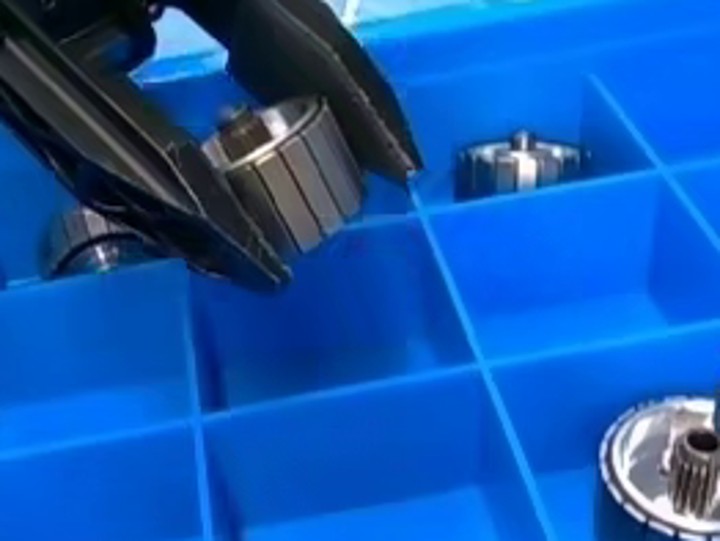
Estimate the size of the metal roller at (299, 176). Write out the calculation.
Physical span ≈ 2.6 cm
Edges: (252, 110), (337, 228)
Span in the image = √((337 − 252)² + (228 − 110)²) = 145 px
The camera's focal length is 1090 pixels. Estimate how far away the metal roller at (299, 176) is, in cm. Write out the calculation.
Distance = focal length × physical span / span in the image = 1090 × 2.6 / 145 = 19.5 cm
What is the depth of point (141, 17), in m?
0.225
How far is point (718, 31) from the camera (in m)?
0.263
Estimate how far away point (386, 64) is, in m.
0.265
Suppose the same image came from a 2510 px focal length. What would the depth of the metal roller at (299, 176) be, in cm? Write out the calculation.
Distance = focal length × physical span / span in the image = 2510 × 2.6 / 145 = 45.0 cm
